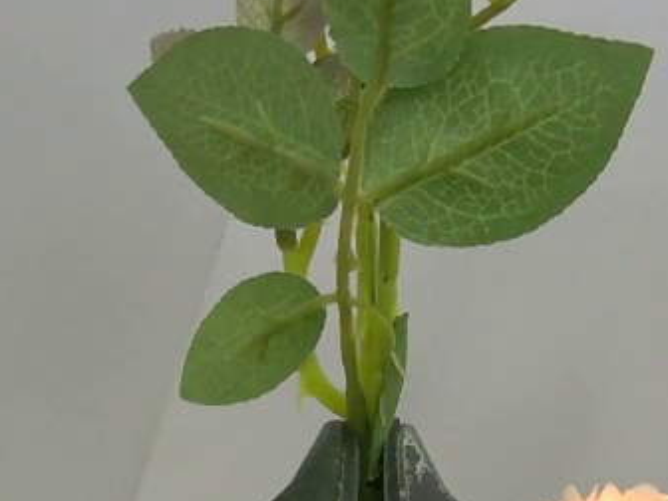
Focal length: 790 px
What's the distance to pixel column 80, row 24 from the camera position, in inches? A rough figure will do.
16 inches.
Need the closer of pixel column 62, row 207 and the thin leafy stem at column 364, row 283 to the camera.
The thin leafy stem at column 364, row 283.
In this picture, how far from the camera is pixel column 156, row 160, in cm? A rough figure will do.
48 centimetres.
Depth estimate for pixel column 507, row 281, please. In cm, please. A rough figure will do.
44 centimetres.
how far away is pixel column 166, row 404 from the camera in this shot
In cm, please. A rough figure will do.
58 centimetres.
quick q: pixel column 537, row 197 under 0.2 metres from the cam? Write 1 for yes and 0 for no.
1
